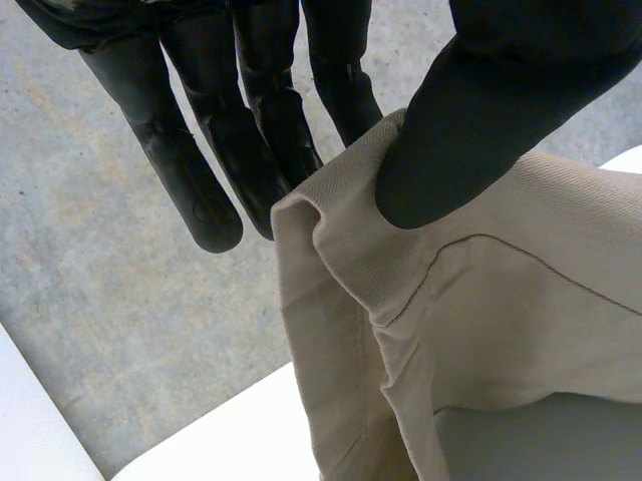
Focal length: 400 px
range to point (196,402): 26.6 inches
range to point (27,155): 24.6 inches
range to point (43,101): 24.7 inches
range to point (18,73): 24.5 inches
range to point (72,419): 25.0 inches
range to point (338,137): 28.6 inches
